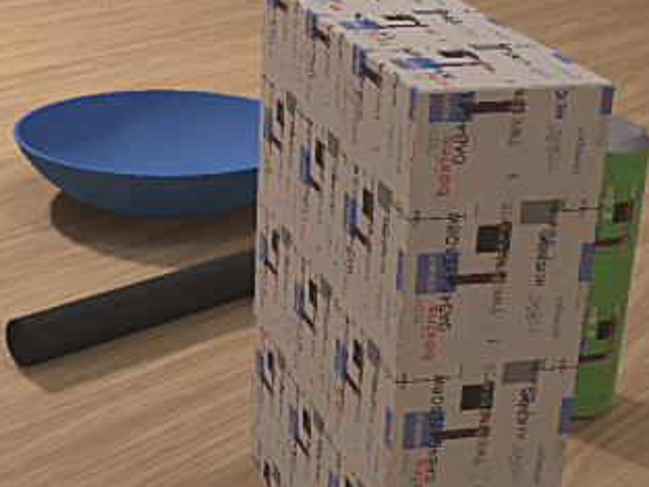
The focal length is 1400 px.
What's nearer the camera in this picture, the bowl @ (148, 146) or the box @ (419, 313)? box
Where along the depth axis is point (254, 438), counting from the camera, in centimetres? 59.5
If I drew a straight line from the box @ (419, 313) to the bowl @ (148, 146), how long would it be, in centimetres? 58.8
From this vantage point, how far off is point (608, 463), in centimetres? 61.4
Which object lies further away from the lens, point (616, 199) or point (65, 179)? point (65, 179)
Distance, point (616, 199) to point (254, 438), in centimetres? 18.5
